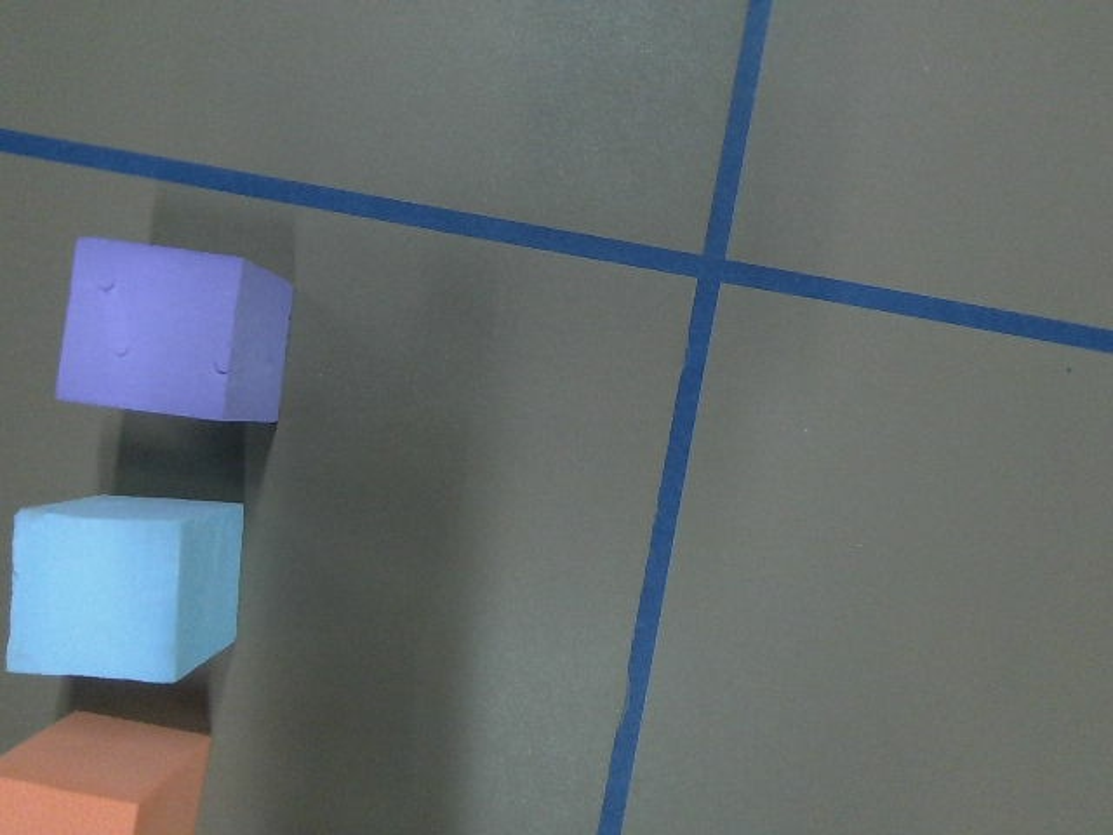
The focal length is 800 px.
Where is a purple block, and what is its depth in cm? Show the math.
Position in the image: (176, 331)
Edge pixels: (165, 413), (186, 251)
Size in the image = sqrt((186 - 165)**2 + (413 - 251)**2) = 163 px
True size ~ 5.9 cm
Depth = focal length * true size / size in the image = 800 * 5.9 / 163 = 29.0 cm
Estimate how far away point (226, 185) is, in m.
0.351
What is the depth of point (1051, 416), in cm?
35.6
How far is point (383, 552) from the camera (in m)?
0.351
